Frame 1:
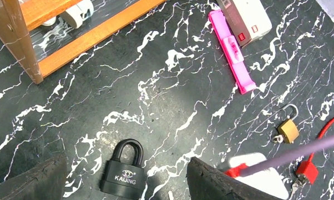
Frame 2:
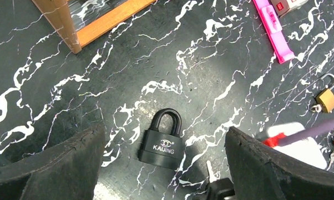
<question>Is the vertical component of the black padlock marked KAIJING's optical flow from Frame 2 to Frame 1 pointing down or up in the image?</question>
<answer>down</answer>
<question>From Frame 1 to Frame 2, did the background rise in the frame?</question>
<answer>yes</answer>
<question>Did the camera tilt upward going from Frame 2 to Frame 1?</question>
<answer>yes</answer>
